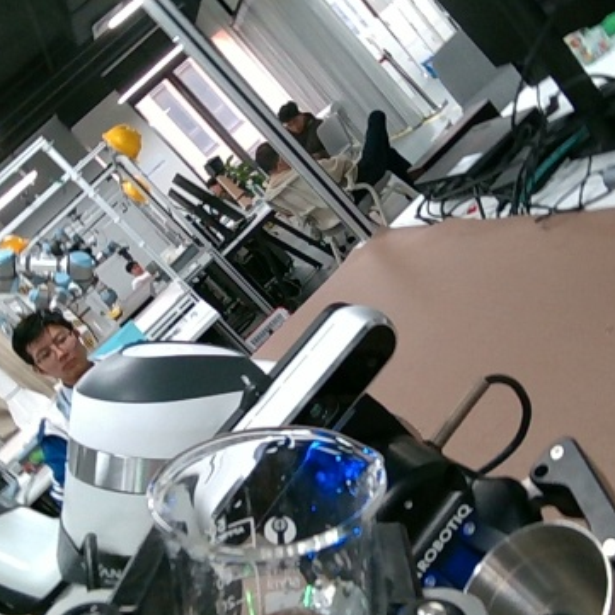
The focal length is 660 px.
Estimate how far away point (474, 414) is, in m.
0.631
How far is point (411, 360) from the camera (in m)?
0.830
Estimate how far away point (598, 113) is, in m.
0.880
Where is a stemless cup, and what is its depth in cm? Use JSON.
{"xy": [263, 513], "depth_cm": 16.8}
